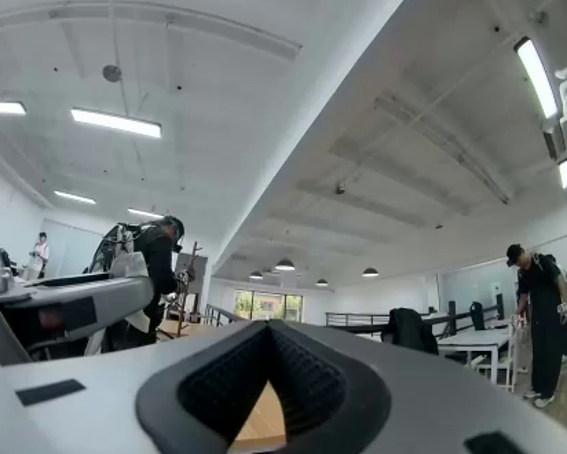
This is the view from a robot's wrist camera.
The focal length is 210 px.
Q1. How much more distant from the viewpoint is the spot at x=267, y=306 than the spot at x=106, y=218? A rough figure will do.
A1. 8 ft

Q2. Which of the spot at x=132, y=149 and the spot at x=219, y=279 is the camera farther from?
A2. The spot at x=219, y=279

Q3. Work out whether the spot at x=453, y=152 or the spot at x=333, y=119 is the more distant one.
A3. The spot at x=453, y=152

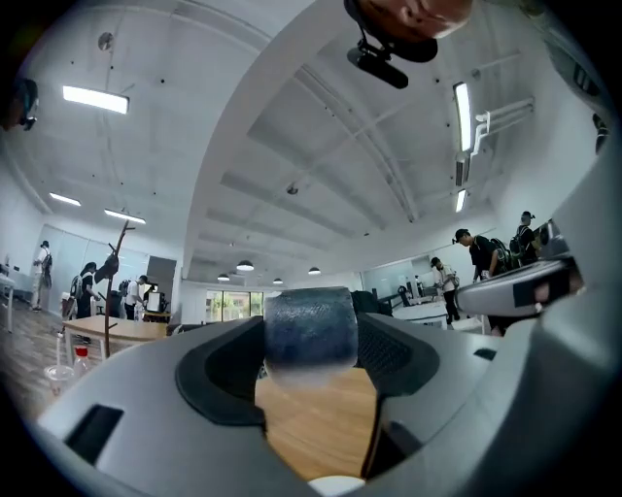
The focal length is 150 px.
Q4. Which of the spot at x=282, y=116 and the spot at x=210, y=150 is the camera farther from?
A4. The spot at x=282, y=116

Q5. Work out whether the spot at x=329, y=203 or the spot at x=388, y=182 is the more distant one.
A5. The spot at x=329, y=203

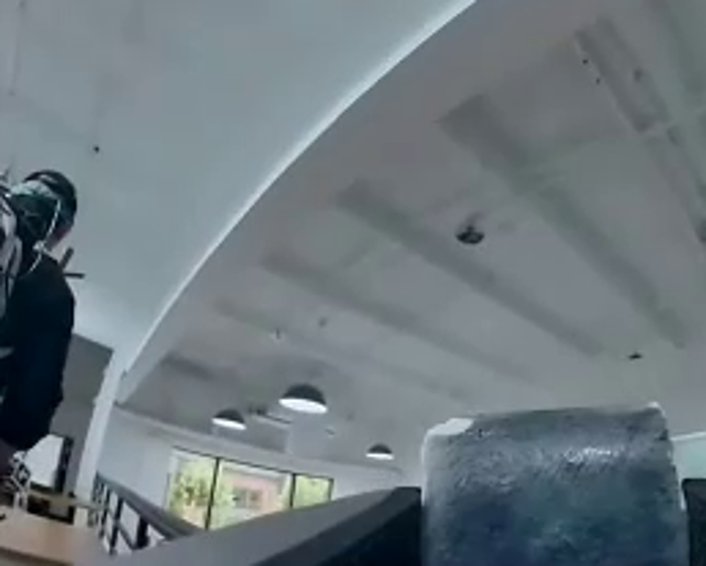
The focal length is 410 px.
Q6. Which of the spot at x=674, y=370 and the spot at x=458, y=181 is the camera farther from?
A6. The spot at x=674, y=370

Q7. Work out whether the spot at x=173, y=187 or the spot at x=699, y=222 is the more distant one.
A7. The spot at x=173, y=187

